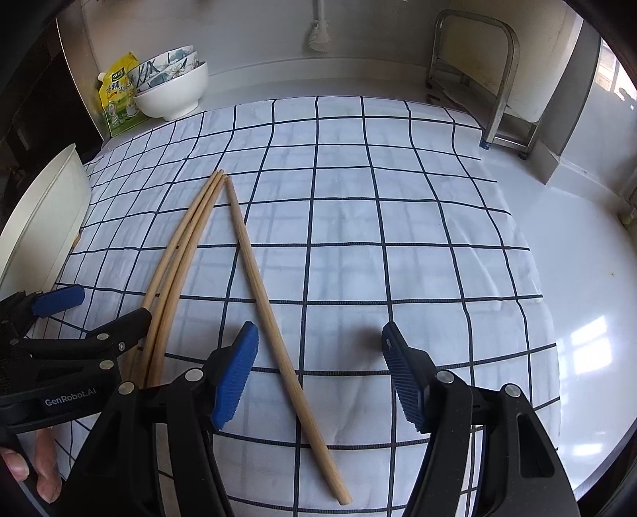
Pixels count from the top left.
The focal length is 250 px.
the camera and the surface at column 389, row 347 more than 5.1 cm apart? Yes.
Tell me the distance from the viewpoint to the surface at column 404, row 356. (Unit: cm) 8
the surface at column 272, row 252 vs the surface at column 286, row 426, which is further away surface at column 272, row 252
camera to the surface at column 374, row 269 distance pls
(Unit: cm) 13
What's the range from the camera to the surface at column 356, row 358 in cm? 11
